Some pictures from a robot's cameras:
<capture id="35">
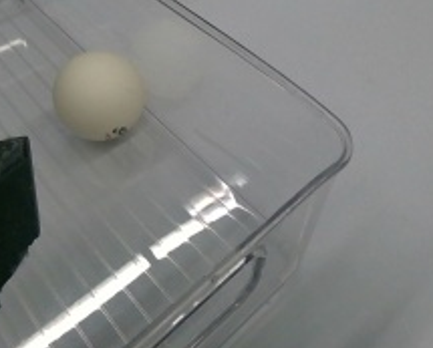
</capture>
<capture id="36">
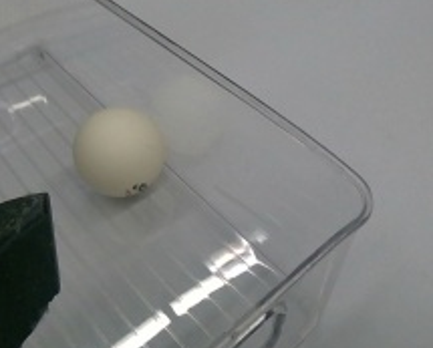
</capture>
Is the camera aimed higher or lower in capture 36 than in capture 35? Higher
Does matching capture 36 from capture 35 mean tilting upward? Yes
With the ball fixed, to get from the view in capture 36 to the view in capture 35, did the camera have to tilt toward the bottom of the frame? Yes
